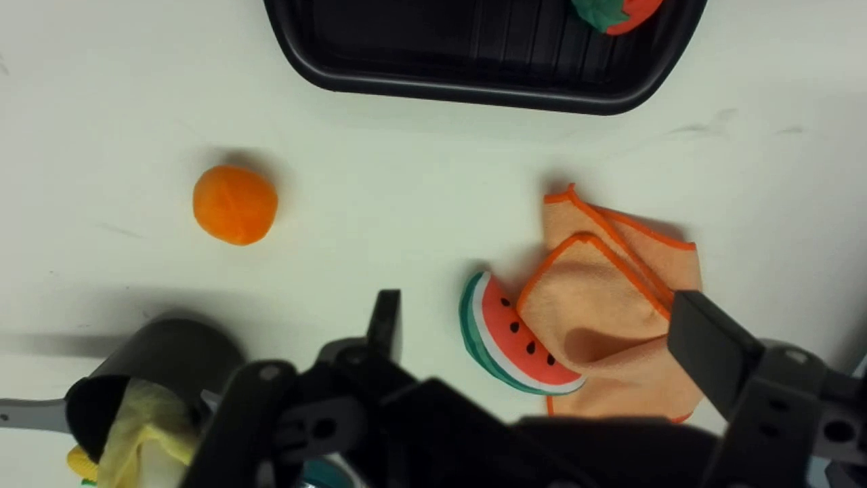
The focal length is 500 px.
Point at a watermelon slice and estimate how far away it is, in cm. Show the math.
Location: (511, 339)
Endpoints: (463, 293), (552, 395)
Apparent size = sqrt((552 - 463)**2 + (395 - 293)**2) = 135 px
Actual size ~ 11.0 cm
Depth = focal length * actual size / apparent size = 500 * 11.0 / 135 = 40.7 cm
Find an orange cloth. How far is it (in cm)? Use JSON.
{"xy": [609, 297], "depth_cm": 37.8}
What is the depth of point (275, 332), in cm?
43.3
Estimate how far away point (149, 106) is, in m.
0.34
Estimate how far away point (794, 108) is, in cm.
34.2
